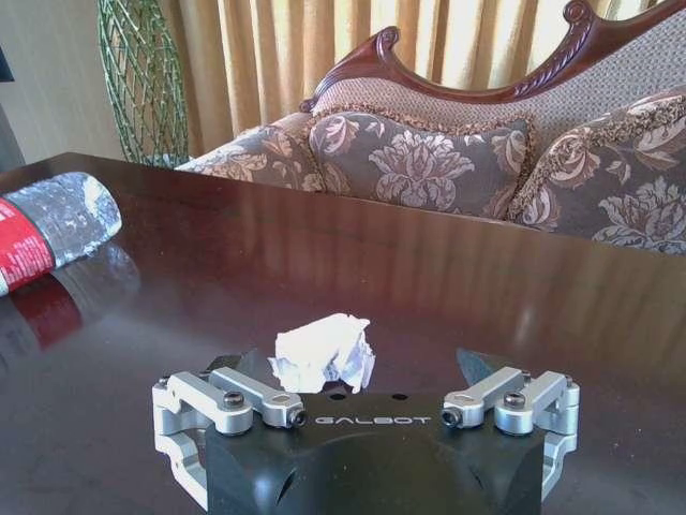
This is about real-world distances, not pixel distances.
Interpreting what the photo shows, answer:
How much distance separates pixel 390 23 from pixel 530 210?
3.891 ft

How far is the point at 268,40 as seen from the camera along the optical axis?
2122mm

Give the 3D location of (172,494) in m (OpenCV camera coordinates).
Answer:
(-0.070, 0.099, 0.175)

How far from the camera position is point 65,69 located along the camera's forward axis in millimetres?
2226

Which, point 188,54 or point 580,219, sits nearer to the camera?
point 580,219

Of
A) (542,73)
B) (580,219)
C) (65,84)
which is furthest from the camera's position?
(65,84)

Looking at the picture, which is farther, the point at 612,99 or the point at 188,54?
the point at 188,54

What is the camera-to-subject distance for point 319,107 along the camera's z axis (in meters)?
1.562

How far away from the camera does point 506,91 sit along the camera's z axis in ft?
4.495

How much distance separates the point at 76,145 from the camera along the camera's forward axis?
2.297m

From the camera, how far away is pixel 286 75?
7.224ft

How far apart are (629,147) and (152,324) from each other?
121.2 centimetres

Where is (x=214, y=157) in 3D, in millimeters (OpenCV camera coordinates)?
(-360, -295, 1212)

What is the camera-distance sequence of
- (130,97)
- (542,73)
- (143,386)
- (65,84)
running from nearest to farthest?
(143,386) → (542,73) → (130,97) → (65,84)

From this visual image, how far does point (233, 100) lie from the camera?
2.330 metres

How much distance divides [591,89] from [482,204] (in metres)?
0.460

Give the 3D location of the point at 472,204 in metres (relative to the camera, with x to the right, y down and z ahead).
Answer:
(0.403, -0.166, 1.272)

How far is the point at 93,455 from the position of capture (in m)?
0.189

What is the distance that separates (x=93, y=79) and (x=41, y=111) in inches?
14.59

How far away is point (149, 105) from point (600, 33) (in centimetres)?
176.1

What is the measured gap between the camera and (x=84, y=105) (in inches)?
92.70

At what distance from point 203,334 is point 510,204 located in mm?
1181
